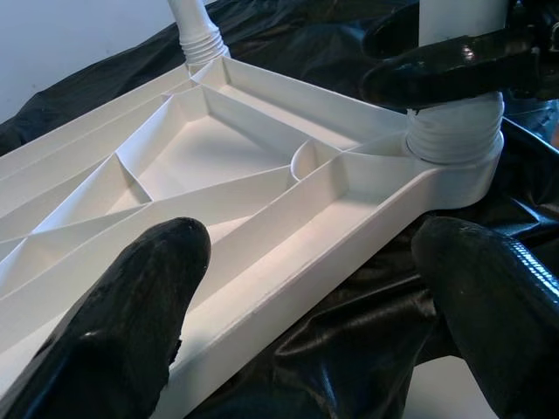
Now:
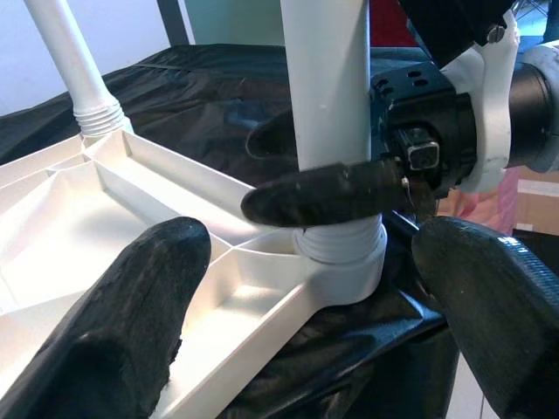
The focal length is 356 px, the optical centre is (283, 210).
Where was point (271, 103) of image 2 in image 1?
[367, 22]
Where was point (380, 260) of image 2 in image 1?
[493, 165]
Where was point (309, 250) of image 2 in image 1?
[420, 151]
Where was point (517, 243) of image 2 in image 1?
on the gripper
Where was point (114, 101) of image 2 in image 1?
[215, 28]
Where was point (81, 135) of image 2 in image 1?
[186, 64]
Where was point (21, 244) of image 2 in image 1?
[149, 158]
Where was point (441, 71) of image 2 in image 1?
out of view
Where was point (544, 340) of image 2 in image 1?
on the gripper
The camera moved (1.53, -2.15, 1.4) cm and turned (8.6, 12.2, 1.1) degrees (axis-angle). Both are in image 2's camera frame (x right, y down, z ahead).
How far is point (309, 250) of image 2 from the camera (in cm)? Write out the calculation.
In image 1: (420, 151)
Lens distortion: small
Corrected for the turn = (420, 151) rotated by (-8.6, -12.2, -1.1) degrees = (337, 205)
Disparity in y = 205 − 250 = -45 px
Pixels from centre = 205 − 210 = -5 px
Depth = (focal length × move down − pixels from centre × move ahead) ÷ disparity = (356 × (-2.15) − (-5) × 1.4) ÷ (-45) = (-765.4 − (-7)) ÷ (-45) = -758.4 ÷ (-45) = 16.9 cm
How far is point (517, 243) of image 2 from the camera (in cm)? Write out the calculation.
In image 1: it moves with the camera, so can't triangulate
Depth ≈ 7.0 cm
